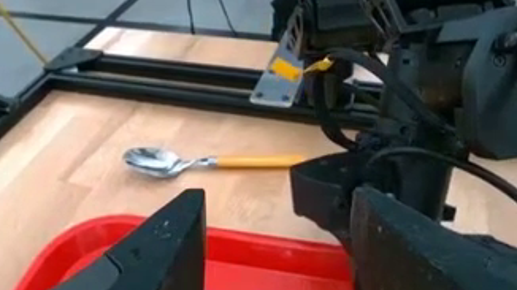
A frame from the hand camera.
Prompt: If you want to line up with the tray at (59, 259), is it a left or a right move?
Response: Left.

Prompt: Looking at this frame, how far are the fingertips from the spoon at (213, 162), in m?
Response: 0.435m.

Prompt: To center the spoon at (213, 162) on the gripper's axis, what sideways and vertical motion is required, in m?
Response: 0.032m to the left, then 0.163m down.

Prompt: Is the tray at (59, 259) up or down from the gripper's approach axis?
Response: Down.

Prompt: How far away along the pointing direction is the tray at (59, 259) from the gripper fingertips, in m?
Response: 0.282m.

